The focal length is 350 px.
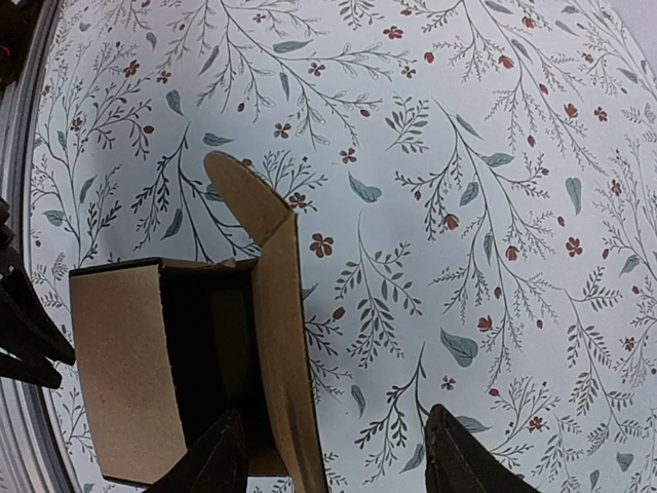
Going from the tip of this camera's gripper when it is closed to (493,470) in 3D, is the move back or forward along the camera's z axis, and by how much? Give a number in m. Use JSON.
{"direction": "back", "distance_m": 0.036}

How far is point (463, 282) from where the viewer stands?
0.769 feet

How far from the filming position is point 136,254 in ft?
0.810

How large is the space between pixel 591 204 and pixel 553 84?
116 millimetres

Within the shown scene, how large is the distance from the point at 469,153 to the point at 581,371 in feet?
0.651

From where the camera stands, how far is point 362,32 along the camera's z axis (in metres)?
0.268

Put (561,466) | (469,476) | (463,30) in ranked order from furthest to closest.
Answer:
(463,30) > (561,466) > (469,476)

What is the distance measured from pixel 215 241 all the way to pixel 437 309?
0.166 metres

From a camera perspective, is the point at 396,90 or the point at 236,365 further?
the point at 396,90

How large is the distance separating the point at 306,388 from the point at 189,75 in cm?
28.7

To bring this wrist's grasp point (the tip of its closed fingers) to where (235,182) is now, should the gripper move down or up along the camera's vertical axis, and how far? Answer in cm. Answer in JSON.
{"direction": "up", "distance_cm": 7.3}

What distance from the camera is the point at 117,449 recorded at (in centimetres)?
12.8

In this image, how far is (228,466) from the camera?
76mm

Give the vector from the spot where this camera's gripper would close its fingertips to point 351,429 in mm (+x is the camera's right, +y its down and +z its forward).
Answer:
(14, 77, 129)

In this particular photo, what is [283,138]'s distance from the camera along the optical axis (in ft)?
0.837

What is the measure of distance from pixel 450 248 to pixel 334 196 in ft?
0.296

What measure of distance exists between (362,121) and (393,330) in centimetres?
15.4

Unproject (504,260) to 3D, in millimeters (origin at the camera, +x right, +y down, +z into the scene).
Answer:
(128, 12, 235)

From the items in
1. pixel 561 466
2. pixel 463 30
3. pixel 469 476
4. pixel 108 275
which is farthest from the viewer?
pixel 463 30

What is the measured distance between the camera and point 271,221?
4.31 inches

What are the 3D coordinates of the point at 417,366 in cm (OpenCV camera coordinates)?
(6.0, 8.4, 22.7)

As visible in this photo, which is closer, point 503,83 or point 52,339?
point 52,339

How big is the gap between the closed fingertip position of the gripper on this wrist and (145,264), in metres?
0.103

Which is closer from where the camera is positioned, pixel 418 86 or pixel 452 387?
pixel 452 387

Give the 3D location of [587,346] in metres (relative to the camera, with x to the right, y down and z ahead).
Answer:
(0.208, 0.082, 0.222)

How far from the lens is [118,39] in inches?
11.13

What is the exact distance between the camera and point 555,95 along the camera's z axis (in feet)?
0.832
